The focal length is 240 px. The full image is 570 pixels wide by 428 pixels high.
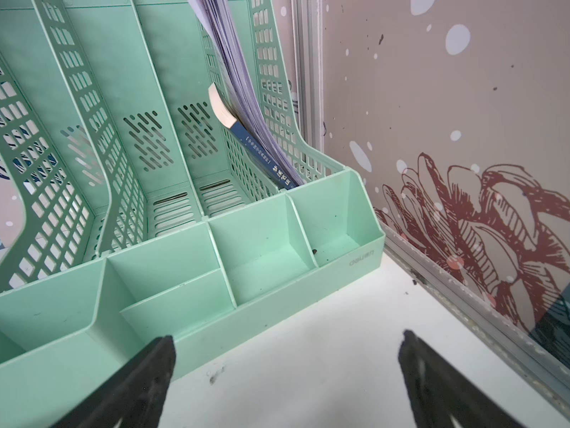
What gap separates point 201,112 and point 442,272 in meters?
0.42

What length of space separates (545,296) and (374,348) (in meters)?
0.17

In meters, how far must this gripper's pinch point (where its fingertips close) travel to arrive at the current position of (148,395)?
0.05

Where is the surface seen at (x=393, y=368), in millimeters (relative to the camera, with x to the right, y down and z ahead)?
(88, 116, 195)

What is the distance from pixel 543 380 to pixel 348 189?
0.22 m

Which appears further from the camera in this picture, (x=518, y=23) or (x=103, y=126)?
(x=103, y=126)

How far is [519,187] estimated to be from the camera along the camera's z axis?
0.721 feet

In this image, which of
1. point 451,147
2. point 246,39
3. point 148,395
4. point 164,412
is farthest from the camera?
point 246,39

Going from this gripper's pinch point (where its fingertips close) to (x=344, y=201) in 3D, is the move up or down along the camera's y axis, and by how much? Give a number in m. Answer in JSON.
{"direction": "up", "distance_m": 0.064}

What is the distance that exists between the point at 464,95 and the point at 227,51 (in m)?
0.23

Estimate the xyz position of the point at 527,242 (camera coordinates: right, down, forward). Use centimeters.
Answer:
(23.0, 2.5, 22.7)

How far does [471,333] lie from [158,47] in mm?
493

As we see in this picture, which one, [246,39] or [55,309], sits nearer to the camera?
[55,309]

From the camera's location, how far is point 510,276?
0.816 feet

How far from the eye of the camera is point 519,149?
0.21m

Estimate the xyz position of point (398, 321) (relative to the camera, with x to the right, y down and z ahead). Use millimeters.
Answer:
(107, 94, 226)

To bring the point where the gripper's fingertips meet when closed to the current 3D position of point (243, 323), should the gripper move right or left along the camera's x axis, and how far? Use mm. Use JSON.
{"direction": "left", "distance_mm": 36}

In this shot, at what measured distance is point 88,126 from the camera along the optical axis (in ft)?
0.85

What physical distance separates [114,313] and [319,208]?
0.652 ft

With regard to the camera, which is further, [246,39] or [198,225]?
[246,39]

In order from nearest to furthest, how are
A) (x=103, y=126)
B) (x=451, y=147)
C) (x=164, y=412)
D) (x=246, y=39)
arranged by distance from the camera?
(x=164, y=412) < (x=451, y=147) < (x=103, y=126) < (x=246, y=39)

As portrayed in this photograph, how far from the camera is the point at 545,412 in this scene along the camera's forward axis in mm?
168

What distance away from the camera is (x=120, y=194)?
0.29m

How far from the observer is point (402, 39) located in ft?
0.91

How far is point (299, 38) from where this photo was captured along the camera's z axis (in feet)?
1.40

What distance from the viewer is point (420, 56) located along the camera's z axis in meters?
0.27

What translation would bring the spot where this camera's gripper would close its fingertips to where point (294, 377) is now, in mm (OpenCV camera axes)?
(7, 73, 98)
